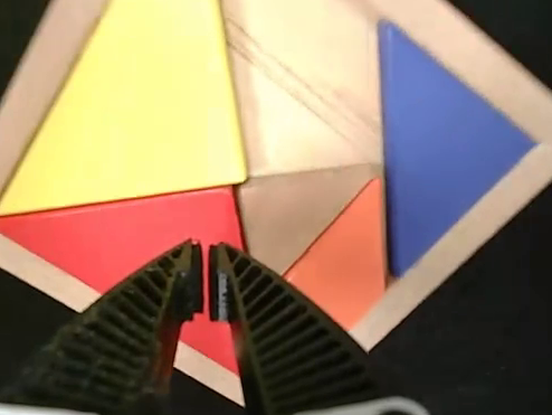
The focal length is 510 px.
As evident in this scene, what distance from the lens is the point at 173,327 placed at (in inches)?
4.37

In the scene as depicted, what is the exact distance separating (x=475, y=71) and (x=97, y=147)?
3.87 inches

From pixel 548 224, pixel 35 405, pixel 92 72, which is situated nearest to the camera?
pixel 35 405

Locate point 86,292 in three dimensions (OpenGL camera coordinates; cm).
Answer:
(-5.7, -2.6, -15.1)

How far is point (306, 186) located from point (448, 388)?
0.298 ft

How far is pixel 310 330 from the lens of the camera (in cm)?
9.9

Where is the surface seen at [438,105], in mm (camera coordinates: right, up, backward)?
(41, 26, -130)

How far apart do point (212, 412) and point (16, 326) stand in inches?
2.84

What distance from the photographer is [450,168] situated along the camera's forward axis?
0.450 feet

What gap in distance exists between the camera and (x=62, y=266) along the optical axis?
0.484 feet

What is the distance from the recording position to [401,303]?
155mm

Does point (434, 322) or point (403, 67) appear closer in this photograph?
point (403, 67)

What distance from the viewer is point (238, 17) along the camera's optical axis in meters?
0.124

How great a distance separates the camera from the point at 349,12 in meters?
0.127

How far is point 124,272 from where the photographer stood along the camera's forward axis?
149 millimetres

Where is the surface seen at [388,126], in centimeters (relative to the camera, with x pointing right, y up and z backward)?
(2.9, 2.1, -13.2)

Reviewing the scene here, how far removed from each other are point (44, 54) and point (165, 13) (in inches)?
1.31

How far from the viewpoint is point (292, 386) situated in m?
0.088

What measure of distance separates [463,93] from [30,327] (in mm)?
146

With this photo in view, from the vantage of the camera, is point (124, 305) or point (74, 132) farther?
point (74, 132)

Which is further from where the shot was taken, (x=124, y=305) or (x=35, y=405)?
(x=124, y=305)

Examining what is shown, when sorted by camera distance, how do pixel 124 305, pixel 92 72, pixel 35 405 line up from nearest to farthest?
pixel 35 405
pixel 124 305
pixel 92 72
